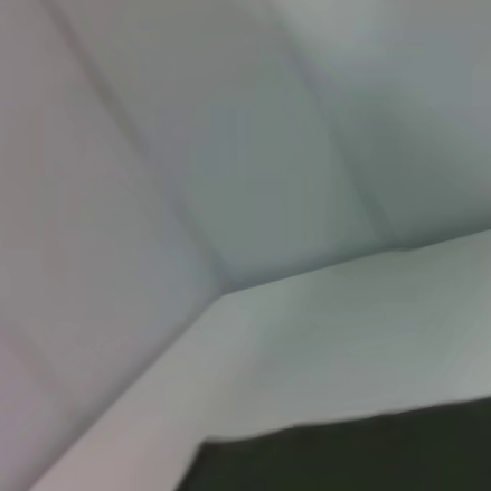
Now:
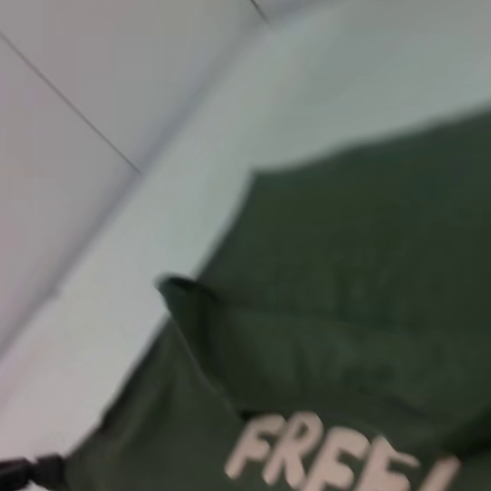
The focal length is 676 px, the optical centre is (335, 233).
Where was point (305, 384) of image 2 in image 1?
out of view
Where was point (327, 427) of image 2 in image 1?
out of view
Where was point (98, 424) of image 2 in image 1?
out of view
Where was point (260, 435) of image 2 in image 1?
out of view
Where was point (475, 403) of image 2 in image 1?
out of view
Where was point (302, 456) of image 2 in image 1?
out of view
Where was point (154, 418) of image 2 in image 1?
out of view
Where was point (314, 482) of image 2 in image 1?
out of view
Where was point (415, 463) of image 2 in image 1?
out of view
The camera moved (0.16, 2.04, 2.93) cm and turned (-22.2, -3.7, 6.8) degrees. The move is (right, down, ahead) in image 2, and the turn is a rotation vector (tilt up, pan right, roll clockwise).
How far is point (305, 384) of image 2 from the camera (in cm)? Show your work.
In image 1: out of view, so can't triangulate
Estimated depth ~ 47.8 cm
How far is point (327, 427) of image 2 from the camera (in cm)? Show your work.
In image 1: out of view, so can't triangulate
Estimated depth ~ 43.7 cm
